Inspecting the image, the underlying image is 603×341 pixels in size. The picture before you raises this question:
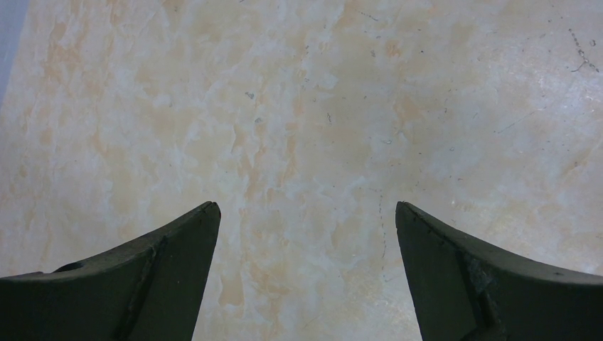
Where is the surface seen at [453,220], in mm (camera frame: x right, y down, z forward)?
(107, 36, 223)

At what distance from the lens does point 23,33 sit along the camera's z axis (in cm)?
42.4

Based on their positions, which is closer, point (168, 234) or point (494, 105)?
point (168, 234)

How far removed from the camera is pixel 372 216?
24.5 cm

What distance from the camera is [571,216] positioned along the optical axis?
196 millimetres

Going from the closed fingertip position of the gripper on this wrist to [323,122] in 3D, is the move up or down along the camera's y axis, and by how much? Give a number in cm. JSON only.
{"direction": "up", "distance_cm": 6.0}

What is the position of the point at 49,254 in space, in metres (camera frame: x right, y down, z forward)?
(-0.347, 0.114, 0.410)

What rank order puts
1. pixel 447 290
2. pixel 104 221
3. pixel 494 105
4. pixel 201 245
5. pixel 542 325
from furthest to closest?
1. pixel 104 221
2. pixel 494 105
3. pixel 201 245
4. pixel 447 290
5. pixel 542 325

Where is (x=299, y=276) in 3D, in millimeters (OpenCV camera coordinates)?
(-7, 93, 270)

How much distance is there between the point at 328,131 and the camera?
0.847 ft

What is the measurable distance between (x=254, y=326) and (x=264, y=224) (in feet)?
0.322

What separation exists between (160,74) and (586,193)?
38.1 cm

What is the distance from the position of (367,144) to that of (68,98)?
388mm

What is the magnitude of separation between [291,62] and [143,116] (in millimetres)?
185

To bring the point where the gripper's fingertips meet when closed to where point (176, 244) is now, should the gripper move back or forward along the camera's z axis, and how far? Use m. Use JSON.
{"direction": "back", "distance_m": 0.047}

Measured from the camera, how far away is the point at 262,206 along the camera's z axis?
28.3 centimetres

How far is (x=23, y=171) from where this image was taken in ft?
1.409

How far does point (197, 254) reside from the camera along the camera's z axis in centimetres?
11.9

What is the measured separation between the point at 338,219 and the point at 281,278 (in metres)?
0.078

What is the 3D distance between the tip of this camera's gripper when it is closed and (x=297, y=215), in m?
0.123

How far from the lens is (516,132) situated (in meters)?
0.207

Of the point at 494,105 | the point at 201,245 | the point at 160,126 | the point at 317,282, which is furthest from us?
the point at 160,126

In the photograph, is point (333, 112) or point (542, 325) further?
point (333, 112)

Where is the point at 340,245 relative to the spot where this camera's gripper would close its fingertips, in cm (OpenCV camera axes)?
(2.9, 4.3, 10.6)

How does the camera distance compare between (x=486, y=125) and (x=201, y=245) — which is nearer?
(x=201, y=245)

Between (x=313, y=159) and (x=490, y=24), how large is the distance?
6.37 inches

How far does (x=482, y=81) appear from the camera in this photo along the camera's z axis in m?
0.214
